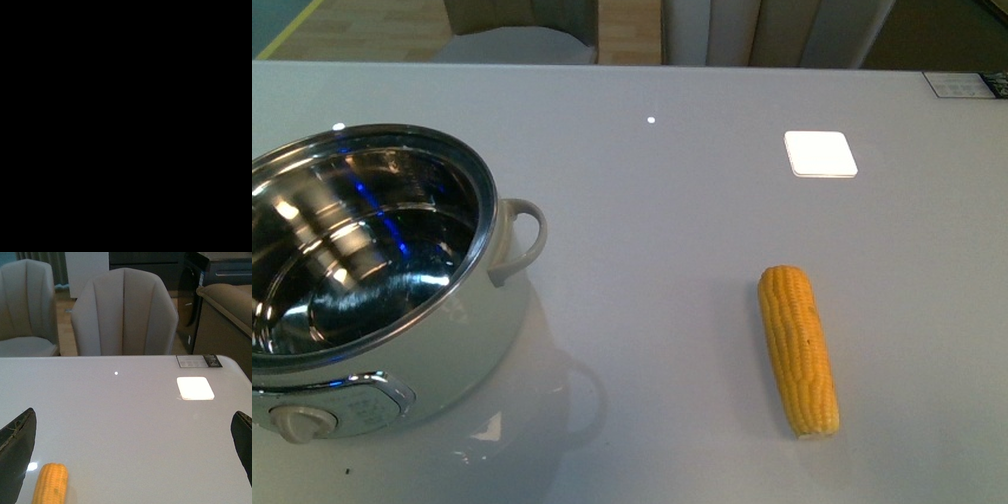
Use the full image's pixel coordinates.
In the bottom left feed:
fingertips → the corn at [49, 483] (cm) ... 34.9
